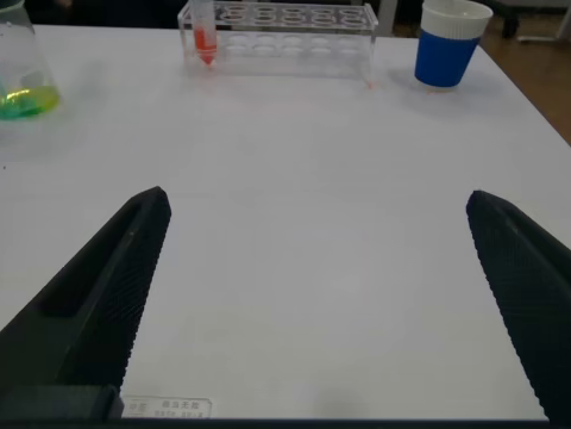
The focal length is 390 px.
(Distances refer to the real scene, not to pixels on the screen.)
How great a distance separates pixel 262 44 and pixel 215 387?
1.526 ft

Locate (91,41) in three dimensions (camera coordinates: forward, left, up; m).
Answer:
(0.585, 0.294, 0.262)

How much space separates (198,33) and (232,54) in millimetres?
67

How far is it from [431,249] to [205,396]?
0.641 ft

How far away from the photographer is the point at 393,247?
0.302 meters

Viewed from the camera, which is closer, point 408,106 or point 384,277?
point 384,277

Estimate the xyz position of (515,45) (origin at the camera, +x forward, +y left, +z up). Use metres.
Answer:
(2.588, -1.560, 1.139)

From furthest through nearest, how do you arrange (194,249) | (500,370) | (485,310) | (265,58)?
(265,58), (194,249), (485,310), (500,370)

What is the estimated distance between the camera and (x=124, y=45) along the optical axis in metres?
0.573

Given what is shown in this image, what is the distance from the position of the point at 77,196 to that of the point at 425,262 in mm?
295

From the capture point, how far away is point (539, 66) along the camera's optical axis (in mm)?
2351

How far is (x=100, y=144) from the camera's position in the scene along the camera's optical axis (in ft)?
1.287

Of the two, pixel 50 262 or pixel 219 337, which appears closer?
pixel 219 337

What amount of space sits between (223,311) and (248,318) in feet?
0.059

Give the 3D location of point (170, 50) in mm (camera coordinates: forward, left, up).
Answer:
(566, 167, 239)

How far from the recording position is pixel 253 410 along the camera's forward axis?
21.3 cm

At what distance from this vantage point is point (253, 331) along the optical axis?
0.813ft

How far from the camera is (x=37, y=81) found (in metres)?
0.413

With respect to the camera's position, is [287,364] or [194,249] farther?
[194,249]

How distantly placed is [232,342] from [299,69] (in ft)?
1.303

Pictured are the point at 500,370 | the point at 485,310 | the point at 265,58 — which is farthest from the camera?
the point at 265,58

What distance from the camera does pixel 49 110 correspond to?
1.437 ft

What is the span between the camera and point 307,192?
1.140ft
